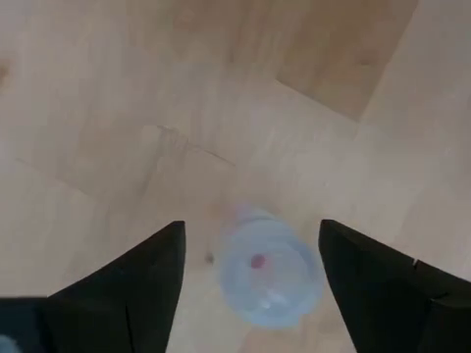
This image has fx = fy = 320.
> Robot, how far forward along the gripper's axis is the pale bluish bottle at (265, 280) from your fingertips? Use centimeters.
Approx. 2.9 cm
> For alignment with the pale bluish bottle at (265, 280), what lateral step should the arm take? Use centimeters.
1.1 cm to the right
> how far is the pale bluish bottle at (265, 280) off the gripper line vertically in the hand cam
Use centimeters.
4.4 cm down
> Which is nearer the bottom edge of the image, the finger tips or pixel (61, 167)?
The finger tips
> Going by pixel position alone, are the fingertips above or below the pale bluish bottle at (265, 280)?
Above
